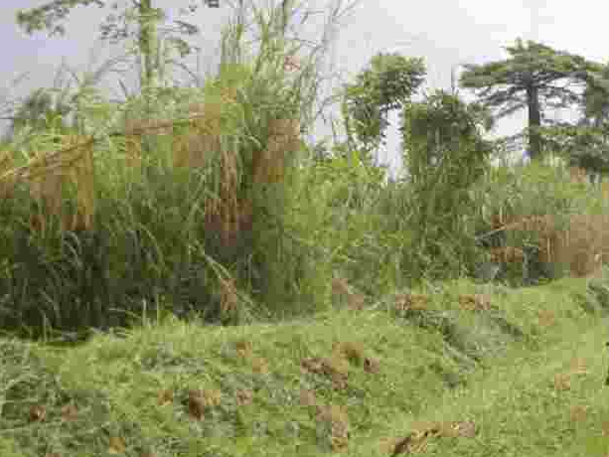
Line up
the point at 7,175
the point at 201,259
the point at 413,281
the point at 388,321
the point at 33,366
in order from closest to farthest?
the point at 33,366 < the point at 7,175 < the point at 201,259 < the point at 388,321 < the point at 413,281

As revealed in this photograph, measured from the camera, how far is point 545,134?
31478mm

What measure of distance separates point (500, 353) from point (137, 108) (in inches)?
132

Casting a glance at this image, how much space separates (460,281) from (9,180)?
4.96 m

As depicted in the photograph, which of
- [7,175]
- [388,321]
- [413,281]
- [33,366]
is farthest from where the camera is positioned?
[413,281]

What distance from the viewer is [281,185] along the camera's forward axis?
602 cm

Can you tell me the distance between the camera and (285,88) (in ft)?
20.2

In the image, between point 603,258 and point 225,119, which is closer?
point 225,119

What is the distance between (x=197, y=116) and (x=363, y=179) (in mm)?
3973

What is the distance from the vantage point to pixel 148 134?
5560 millimetres

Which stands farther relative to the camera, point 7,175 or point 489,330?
point 489,330

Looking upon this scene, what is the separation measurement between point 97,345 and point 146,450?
875 mm

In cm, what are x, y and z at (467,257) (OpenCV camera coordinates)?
(165, 30, 1021)

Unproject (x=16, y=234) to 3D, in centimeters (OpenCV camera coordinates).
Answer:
(-139, 3, 498)

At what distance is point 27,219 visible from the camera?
16.4 feet

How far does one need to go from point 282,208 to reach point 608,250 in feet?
28.0

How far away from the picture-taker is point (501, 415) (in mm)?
4686

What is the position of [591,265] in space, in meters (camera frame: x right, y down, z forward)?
(3.71, 0.48, 12.91)

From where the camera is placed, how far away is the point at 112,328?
16.5 ft

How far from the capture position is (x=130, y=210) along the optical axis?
5275mm

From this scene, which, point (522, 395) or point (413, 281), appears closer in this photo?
point (522, 395)

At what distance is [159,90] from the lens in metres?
5.82

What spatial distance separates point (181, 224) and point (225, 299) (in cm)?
50
